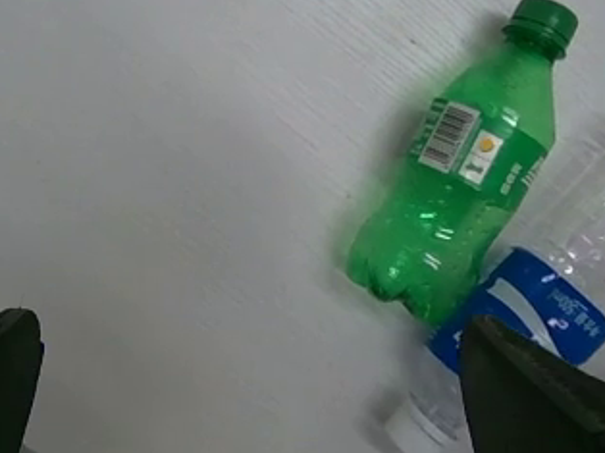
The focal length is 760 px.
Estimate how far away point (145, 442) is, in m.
0.405
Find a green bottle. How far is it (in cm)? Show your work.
Position in the image: (482, 145)
Endpoints: (394, 300), (557, 2)
Size in the image = √((557 - 394)² + (300 - 2)²) = 340 px
True size ≈ 15.6 cm
Distance from the camera = focal length · true size / size in the image = 760 · 15.6 / 340 = 34.9 cm
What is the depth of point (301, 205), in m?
0.392
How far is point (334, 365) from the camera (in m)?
0.406
